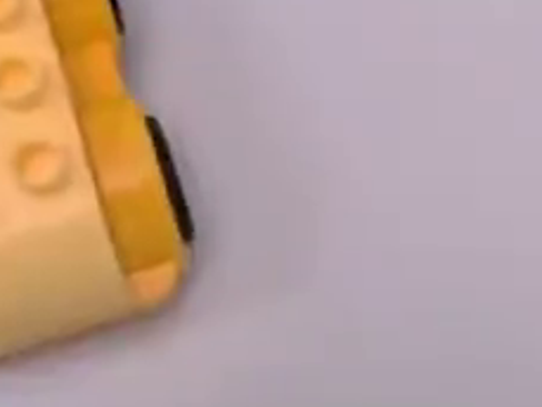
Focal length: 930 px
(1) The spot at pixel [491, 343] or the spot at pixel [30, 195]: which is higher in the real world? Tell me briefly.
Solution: The spot at pixel [30, 195] is higher.
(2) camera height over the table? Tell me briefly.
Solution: The camera is at 19.8 cm.
